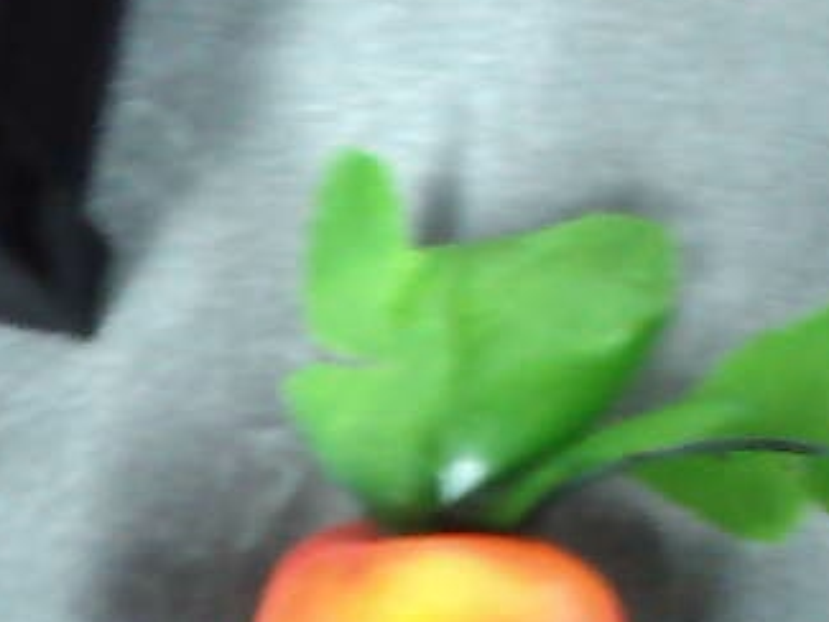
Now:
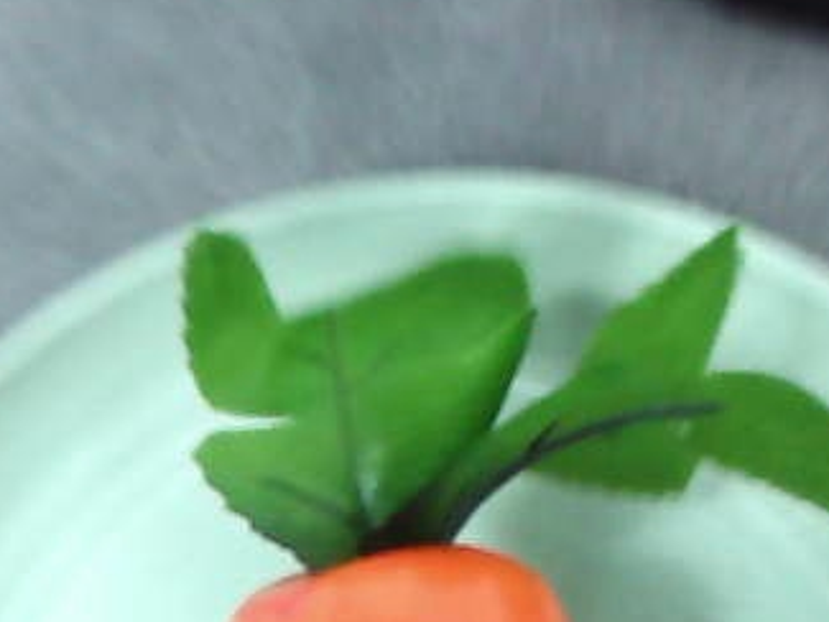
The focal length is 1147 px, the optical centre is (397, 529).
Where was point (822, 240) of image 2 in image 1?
out of view
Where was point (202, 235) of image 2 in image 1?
moved
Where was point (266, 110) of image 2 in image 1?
out of view
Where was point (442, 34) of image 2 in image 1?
out of view
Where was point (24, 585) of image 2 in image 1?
out of view
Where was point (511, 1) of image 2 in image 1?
out of view
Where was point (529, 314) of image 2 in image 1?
moved
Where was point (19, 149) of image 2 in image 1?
out of view
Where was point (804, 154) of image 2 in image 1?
out of view
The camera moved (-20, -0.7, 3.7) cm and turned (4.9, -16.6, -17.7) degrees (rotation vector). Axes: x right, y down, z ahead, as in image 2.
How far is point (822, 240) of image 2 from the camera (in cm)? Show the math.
Match in image 1: out of view, so can't triangulate
Estimated depth ≈ 18.2 cm
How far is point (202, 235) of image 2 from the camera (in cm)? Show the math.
Match in image 1: it moved, so can't triangulate
Estimated depth ≈ 14.8 cm
